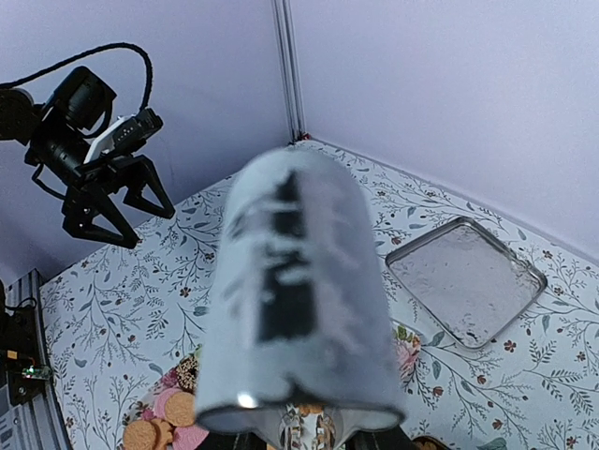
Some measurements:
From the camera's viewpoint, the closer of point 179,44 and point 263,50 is point 179,44.
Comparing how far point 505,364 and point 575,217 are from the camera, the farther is point 575,217.
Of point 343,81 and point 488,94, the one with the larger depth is point 343,81.
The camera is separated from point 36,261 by 50.7 centimetres.
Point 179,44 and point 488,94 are 58.3 centimetres apart.
